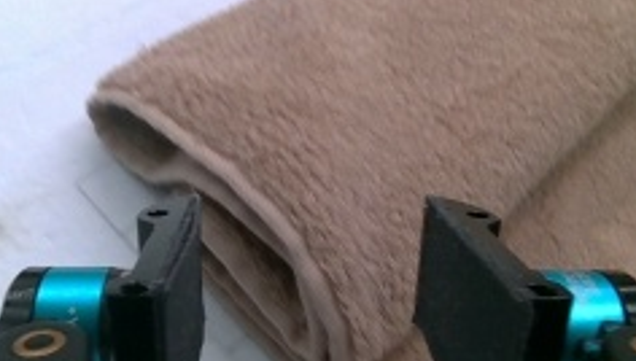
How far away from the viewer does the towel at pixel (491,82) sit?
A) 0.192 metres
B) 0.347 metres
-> A
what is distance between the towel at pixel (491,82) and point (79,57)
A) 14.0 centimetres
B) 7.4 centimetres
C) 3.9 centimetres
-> A
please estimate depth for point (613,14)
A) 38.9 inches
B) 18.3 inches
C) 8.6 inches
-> C
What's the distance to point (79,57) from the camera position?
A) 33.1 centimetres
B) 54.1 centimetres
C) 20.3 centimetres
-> C
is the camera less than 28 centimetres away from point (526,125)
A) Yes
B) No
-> A
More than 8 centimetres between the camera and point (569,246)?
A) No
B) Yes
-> B
